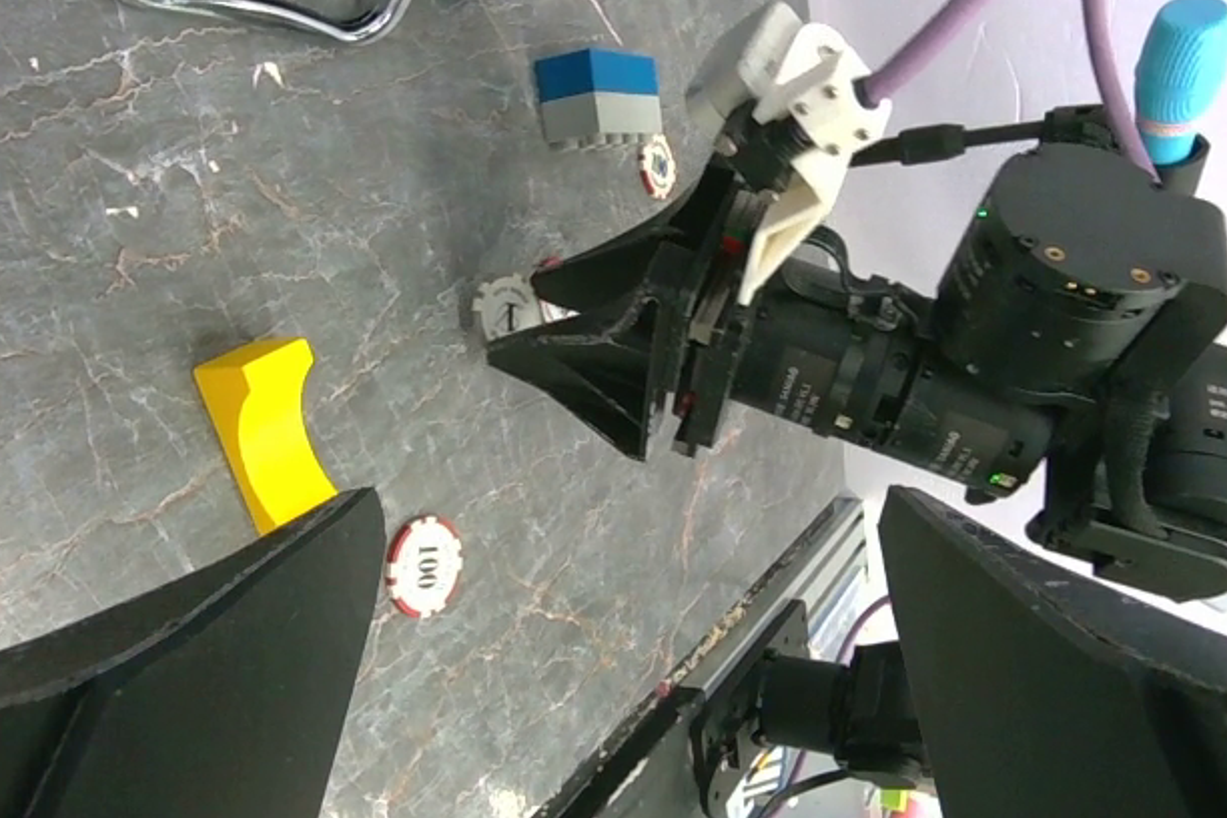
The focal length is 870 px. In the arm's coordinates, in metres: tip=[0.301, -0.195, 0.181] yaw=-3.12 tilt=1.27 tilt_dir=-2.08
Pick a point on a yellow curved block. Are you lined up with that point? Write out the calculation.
Yellow curved block: pixel (247, 381)
Spot straight below the gripper: (97, 493)
Offset right in the image: about 0.030 m
Offset up in the image: about 0.033 m
Image right, in the arm's axes = (cos(yaw), sin(yaw)) = (cos(-3.12), sin(-3.12)) = (-1.000, -0.022)
Image up, in the arm's axes = (-sin(yaw), cos(yaw)) = (0.022, -1.000)
Move = offset right * image right + offset up * image up = 0.030 * (-1.000, -0.022) + 0.033 * (0.022, -1.000) = (-0.029, -0.034) m
New position = tip + move = (0.301, -0.195) + (-0.029, -0.034) = (0.272, -0.229) m
Length of the move = sqrt((-0.029)^2 + (-0.034)^2) = 0.045 m
Lined up (within 0.02 m)? 0.045 >= 0.02, so no
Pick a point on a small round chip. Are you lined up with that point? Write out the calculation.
Small round chip: pixel (424, 562)
Spot straight below the gripper: (97, 493)
Offset right in the image: about 0.126 m
Offset up in the image: about -0.029 m
Image right, in the arm's axes = (cos(yaw), sin(yaw)) = (cos(-3.12), sin(-3.12)) = (-1.000, -0.022)
Image up, in the arm's axes = (-sin(yaw), cos(yaw)) = (0.022, -1.000)
Move = offset right * image right + offset up * image up = 0.126 * (-1.000, -0.022) + (-0.029) * (0.022, -1.000) = (-0.127, 0.026) m
New position = tip + move = (0.301, -0.195) + (-0.127, 0.026) = (0.174, -0.169) m
Length of the move = sqrt((-0.127)^2 + 0.026^2) = 0.130 m
Lined up (within 0.02 m)? 0.130 >= 0.02, so no
